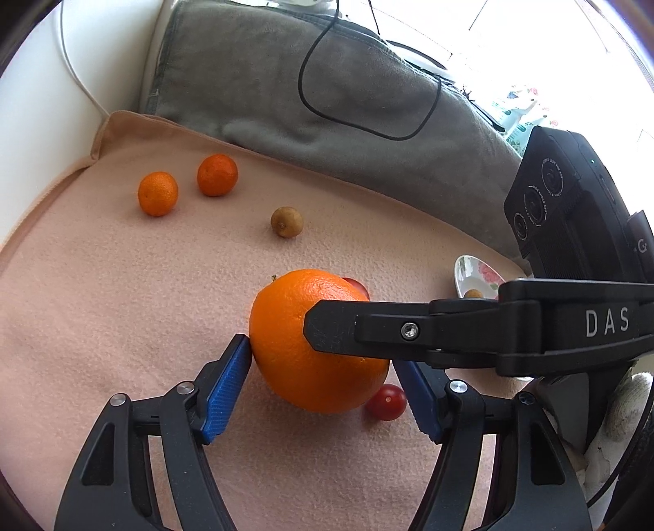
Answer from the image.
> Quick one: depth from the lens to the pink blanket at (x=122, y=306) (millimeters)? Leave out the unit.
118
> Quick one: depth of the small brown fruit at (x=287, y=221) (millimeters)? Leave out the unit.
203
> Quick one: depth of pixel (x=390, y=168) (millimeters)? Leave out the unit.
280
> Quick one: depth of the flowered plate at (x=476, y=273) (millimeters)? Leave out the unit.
293
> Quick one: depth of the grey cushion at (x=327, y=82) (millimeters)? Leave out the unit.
213
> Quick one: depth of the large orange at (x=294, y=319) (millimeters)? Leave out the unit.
99
